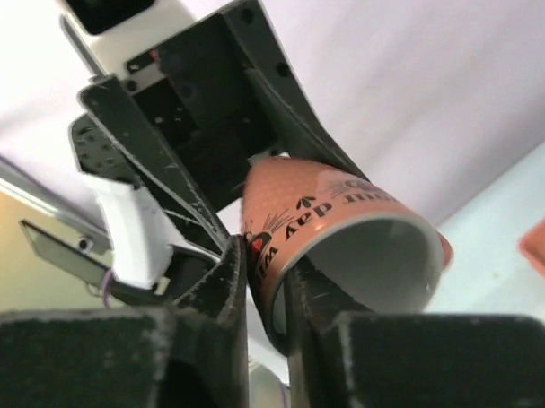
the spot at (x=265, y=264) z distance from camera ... 4.6 in
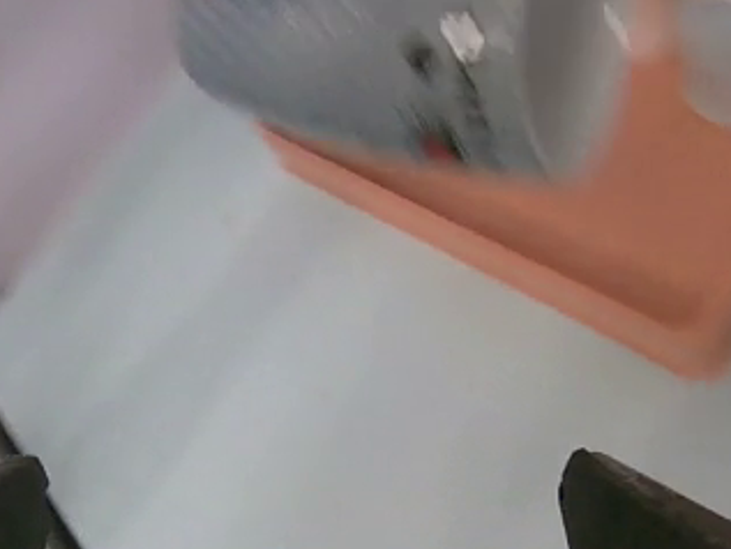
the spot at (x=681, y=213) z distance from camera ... 18.5 in
